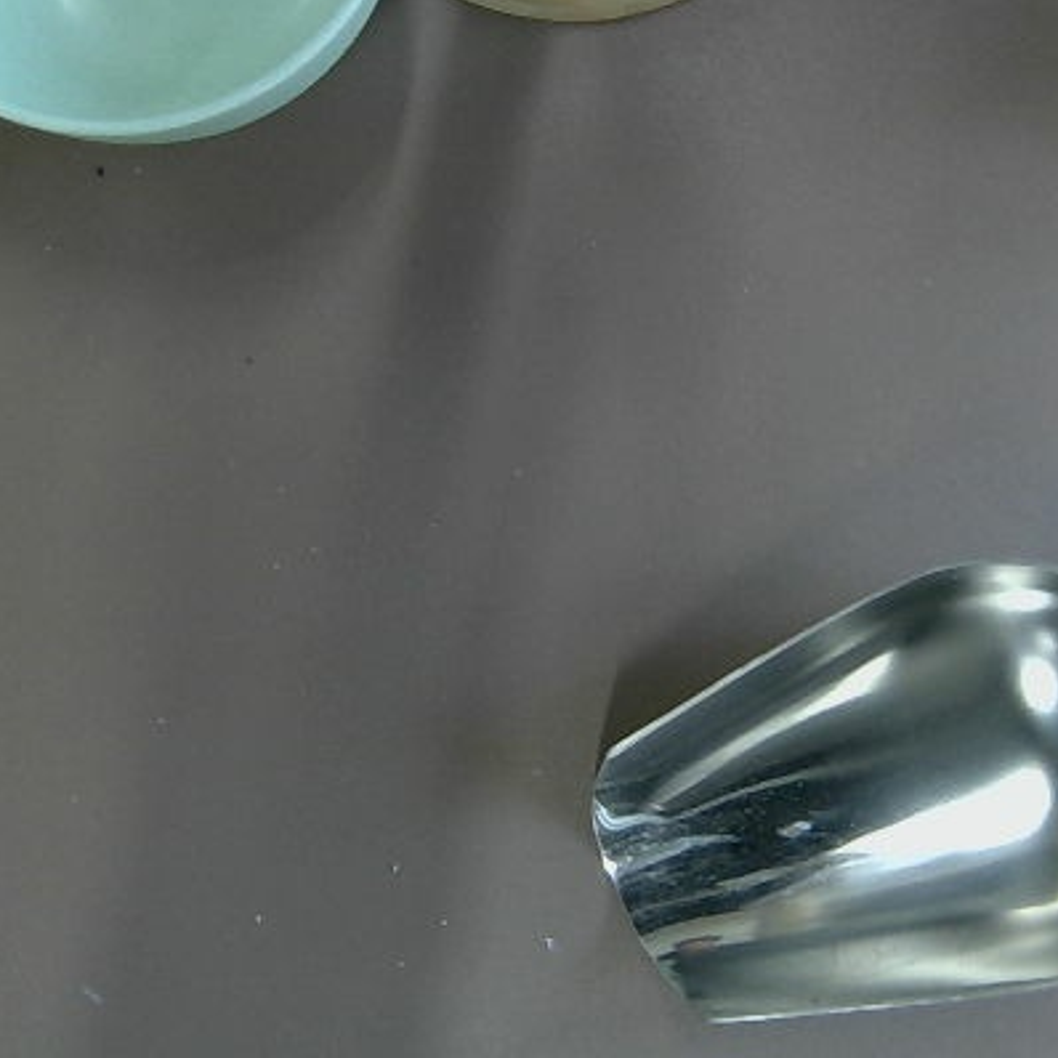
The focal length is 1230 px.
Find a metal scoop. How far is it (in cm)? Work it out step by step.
Pixel: (923, 793)
Edge pixels: (991, 565), (1045, 984)
Size in pixels = √((1045 − 991)² + (984 − 565)²) = 422 px
True size ≈ 9.9 cm
Distance from the camera = focal length × true size ÷ size in pixels = 1230 × 9.9 ÷ 422 = 28.9 cm
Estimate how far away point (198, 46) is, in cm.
32.9
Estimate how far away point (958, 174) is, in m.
0.329
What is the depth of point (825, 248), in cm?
32.8
